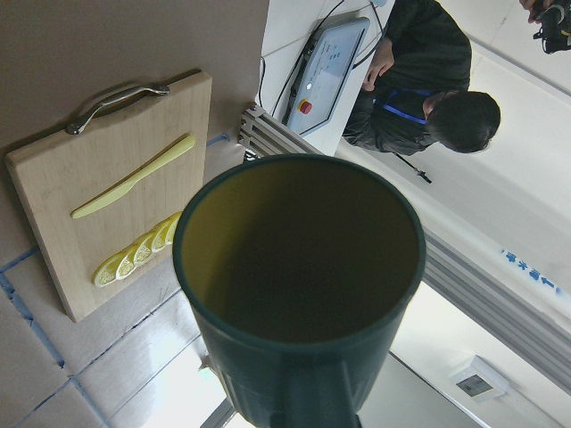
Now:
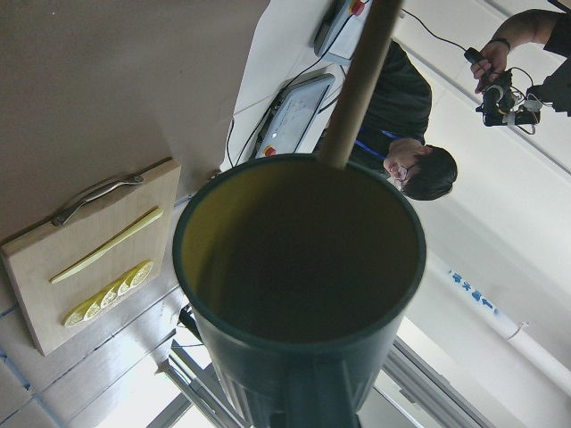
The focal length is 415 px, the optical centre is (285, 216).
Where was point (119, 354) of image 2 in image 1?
[159, 338]
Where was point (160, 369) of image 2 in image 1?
[204, 364]
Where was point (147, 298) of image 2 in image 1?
hidden
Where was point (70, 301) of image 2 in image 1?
[99, 251]
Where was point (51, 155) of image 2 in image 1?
[55, 24]
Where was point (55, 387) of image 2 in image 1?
[94, 369]
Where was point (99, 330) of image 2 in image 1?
[136, 302]
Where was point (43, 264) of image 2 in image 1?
[60, 187]
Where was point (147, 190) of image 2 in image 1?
[175, 106]
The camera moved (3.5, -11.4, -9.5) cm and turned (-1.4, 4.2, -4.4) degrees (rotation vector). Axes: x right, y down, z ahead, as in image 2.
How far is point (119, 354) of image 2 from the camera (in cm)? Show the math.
Same point in image 1: (159, 338)
Lens distortion: small
With the camera's turn undone = (159, 338) rotated by (1.4, -4.2, 4.4) degrees = (117, 319)
Shift in y = 319 - 354 = -35 px
Pixels from centre = 319 - 216 = 103 px
Depth = (focal length × move down - pixels from centre × move ahead) / shift = (415 × (-11.4) - 103 × (-9.5)) / (-35) = (-4731 - (-978.5)) / (-35) = -3752.5 / (-35) = 107.2 cm
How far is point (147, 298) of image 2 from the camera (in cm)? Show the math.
Same point in image 1: hidden, so can't triangulate
Depth ≈ 92.7 cm
